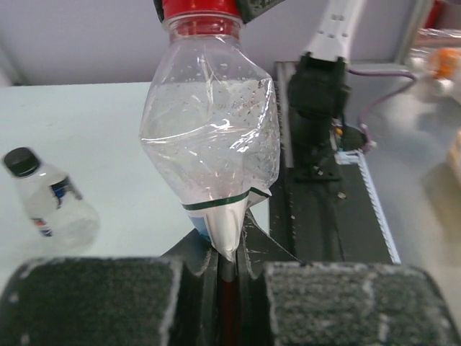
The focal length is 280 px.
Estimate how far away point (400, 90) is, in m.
0.605
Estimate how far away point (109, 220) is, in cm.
42.0
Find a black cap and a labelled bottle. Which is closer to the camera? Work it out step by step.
Black cap: pixel (21, 161), depth: about 28.9 cm
Labelled bottle: pixel (56, 209), depth: about 32.4 cm
Compare the depths: 28.9 < 32.4
Closer: black cap
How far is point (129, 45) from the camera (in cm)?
69.4
